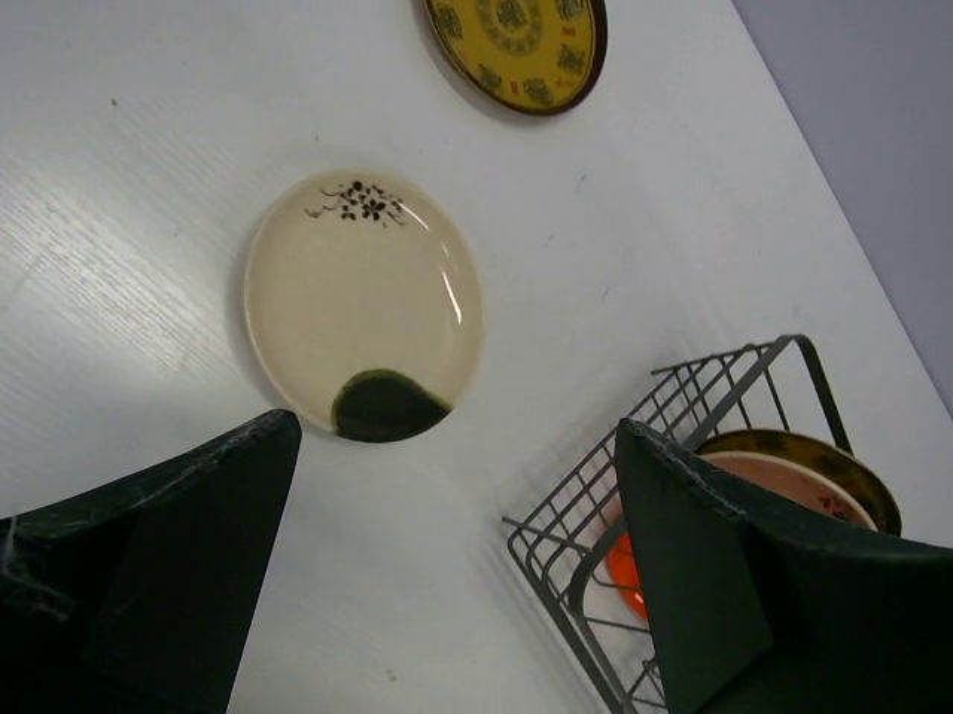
Would turning the camera right reduce the error in centring the orange plate at (620, 561)? yes
If the robot was trying to centre the orange plate at (620, 561), did its aim overshoot to the right? no
